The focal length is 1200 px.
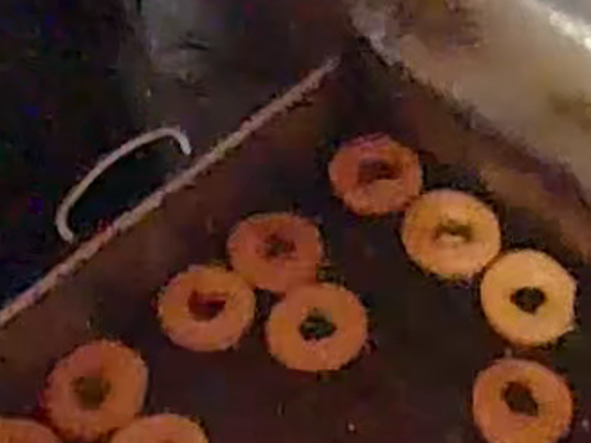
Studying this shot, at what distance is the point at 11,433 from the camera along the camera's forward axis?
2.769 ft

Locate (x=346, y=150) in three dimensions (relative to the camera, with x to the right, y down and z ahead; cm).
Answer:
(4.1, -5.7, 96.5)

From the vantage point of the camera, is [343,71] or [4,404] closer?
[4,404]

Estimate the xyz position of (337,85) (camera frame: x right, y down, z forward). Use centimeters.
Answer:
(3.4, -10.9, 95.5)

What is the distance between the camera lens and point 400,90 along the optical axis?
0.944 meters

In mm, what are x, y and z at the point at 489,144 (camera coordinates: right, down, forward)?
(149, -59, 927)

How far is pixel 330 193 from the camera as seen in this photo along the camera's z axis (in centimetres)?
97.7

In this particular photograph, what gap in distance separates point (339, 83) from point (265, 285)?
17.3cm

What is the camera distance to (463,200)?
3.081 feet

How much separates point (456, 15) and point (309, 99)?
135 mm

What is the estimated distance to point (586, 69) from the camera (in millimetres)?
881

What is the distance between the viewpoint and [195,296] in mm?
924

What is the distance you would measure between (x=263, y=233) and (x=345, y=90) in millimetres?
132

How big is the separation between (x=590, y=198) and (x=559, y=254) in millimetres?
52

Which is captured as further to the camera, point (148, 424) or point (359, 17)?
point (359, 17)

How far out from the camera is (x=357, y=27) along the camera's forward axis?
0.944 metres

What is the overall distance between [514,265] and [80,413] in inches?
13.38

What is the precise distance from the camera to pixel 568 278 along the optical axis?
90.1 cm

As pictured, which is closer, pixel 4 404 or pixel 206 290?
pixel 4 404

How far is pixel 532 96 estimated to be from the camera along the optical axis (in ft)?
2.967

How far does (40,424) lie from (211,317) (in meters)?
0.152
